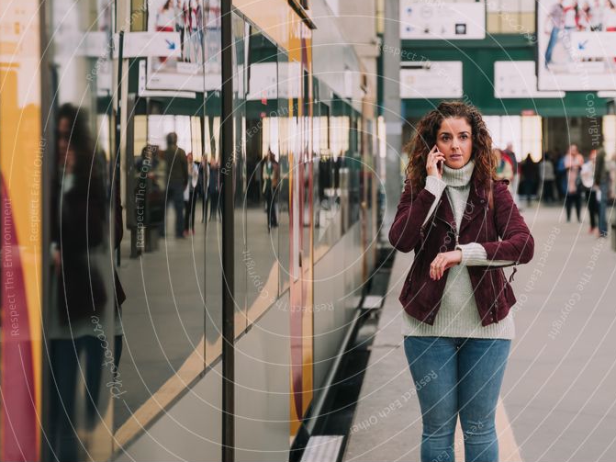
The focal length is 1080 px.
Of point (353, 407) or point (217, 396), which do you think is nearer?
point (217, 396)

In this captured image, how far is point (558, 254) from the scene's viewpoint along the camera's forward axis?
17.3m

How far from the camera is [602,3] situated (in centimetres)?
1333

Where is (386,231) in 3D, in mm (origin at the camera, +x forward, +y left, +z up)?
(20055, -1464, -17)

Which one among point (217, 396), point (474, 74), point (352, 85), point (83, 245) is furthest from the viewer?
point (474, 74)

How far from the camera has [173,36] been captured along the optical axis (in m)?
2.64

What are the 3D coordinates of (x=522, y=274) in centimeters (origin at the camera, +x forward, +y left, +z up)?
(1466, -292, -59)

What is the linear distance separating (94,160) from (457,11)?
1314cm

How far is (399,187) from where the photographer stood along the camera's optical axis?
56.5ft

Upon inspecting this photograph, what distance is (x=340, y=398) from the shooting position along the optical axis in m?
7.21

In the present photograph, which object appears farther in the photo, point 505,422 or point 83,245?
point 505,422

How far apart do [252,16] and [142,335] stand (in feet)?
5.38

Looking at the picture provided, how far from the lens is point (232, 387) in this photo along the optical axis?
3301 millimetres

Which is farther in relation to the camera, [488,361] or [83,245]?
[488,361]

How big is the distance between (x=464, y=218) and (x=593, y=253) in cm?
1439

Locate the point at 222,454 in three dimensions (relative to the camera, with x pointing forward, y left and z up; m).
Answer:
(3.32, 0.26, -0.68)

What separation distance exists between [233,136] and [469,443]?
1.23 m

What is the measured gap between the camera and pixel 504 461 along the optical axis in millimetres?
5107

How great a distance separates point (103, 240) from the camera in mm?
2191

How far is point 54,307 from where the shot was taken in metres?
2.03

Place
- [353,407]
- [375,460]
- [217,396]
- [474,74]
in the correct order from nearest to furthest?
[217,396] → [375,460] → [353,407] → [474,74]

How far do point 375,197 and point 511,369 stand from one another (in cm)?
881

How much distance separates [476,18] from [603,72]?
6.12 ft
